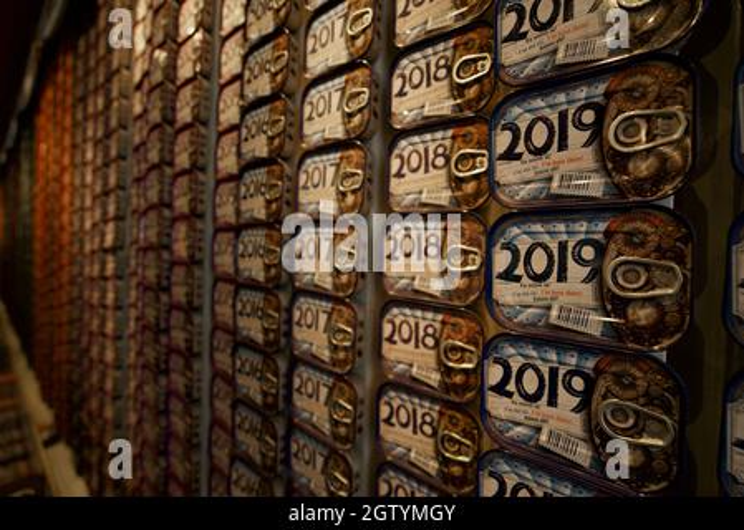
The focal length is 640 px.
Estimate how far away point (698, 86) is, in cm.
29.4
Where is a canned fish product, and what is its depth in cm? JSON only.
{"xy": [594, 275], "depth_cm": 32.7}
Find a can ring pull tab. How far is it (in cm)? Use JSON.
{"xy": [632, 418], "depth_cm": 31.6}
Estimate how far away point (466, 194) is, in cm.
38.8
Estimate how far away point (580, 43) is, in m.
0.328
